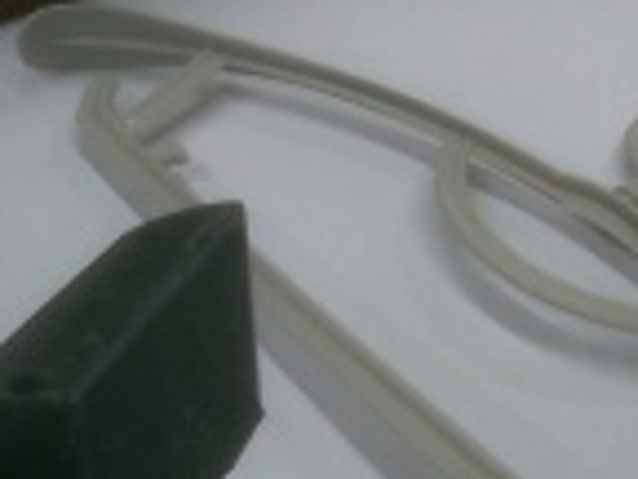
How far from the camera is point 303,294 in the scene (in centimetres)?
27.7

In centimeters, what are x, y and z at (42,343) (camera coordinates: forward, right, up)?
(7.8, -2.0, -0.8)

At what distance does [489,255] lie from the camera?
26.9 cm

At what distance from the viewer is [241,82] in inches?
14.65

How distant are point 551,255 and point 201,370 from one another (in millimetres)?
208

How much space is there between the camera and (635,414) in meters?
0.234

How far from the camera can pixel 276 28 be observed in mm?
404

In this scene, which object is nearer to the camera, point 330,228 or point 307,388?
point 307,388

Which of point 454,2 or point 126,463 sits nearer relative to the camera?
point 126,463

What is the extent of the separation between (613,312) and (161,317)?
0.188 meters

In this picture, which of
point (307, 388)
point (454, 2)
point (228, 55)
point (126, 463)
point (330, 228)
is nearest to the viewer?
point (126, 463)

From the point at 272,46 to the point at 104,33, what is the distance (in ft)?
0.204

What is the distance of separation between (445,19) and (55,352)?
1.130ft

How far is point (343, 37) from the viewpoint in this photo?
0.393 metres

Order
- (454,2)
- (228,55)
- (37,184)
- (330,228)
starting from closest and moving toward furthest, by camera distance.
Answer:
(330,228), (37,184), (228,55), (454,2)

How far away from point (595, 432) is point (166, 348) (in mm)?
173

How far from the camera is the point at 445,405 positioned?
244 mm

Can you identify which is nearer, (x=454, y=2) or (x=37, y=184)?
(x=37, y=184)

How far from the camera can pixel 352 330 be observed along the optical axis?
267 millimetres

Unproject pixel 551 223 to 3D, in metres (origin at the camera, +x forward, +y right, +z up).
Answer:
(0.292, 0.072, 0.005)

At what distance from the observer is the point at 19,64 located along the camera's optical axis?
394 mm

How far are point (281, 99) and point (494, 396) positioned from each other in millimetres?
159

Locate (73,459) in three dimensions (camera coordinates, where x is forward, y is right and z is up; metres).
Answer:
(0.071, -0.016, -0.015)
